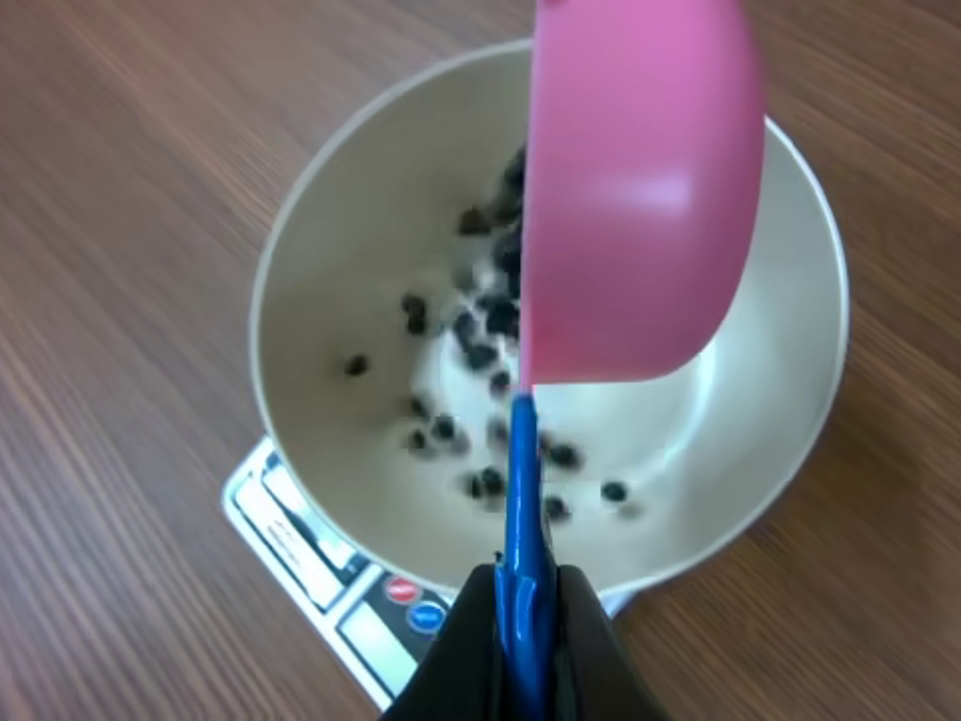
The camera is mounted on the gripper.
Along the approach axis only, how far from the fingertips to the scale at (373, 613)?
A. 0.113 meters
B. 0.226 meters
A

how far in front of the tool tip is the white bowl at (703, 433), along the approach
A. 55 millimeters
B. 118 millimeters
B

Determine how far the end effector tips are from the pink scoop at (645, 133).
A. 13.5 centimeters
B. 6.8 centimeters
B

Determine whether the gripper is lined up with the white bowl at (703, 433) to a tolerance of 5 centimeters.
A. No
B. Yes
A

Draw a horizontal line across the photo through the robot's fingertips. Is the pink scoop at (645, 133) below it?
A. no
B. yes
A

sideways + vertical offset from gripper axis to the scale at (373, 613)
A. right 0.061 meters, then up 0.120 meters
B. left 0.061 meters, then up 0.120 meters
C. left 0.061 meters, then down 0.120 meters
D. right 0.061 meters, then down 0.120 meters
C

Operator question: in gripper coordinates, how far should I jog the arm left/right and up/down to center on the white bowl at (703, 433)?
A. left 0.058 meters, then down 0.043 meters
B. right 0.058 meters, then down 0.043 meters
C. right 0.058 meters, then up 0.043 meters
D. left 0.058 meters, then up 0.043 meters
B

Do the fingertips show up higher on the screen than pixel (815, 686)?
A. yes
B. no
A

